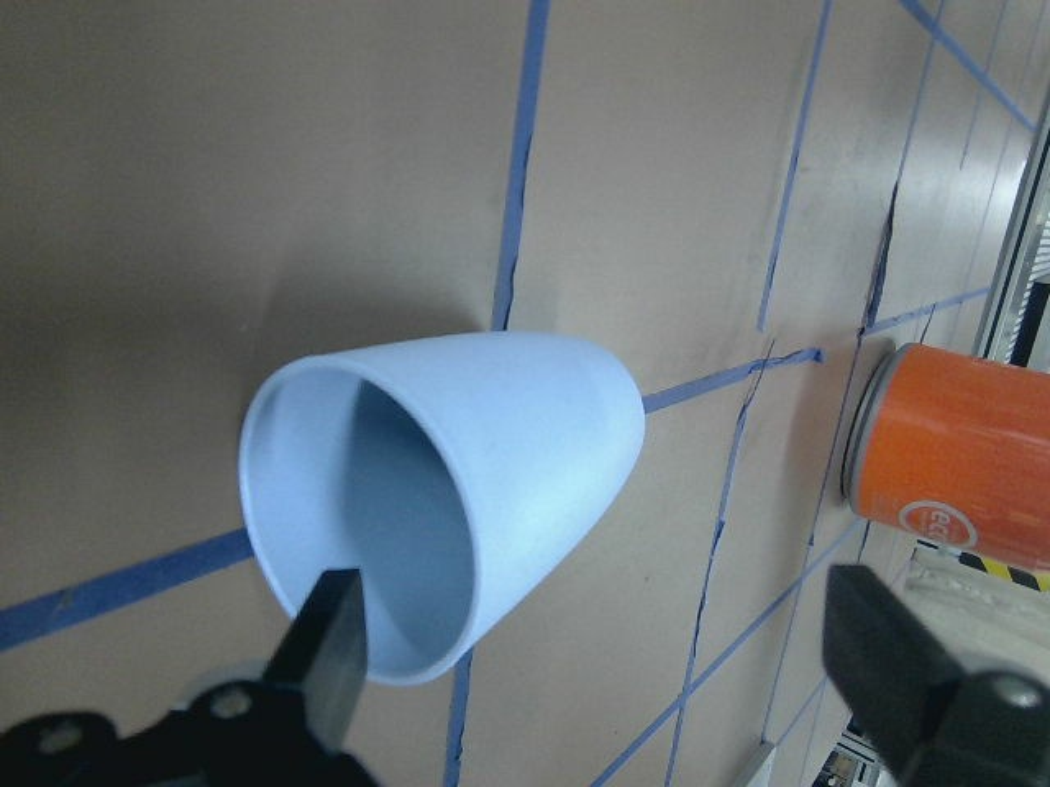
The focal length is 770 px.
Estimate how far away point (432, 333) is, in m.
0.241
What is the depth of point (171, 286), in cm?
17.1
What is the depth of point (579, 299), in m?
0.301
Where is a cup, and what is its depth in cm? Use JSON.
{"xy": [494, 468], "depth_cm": 16.5}
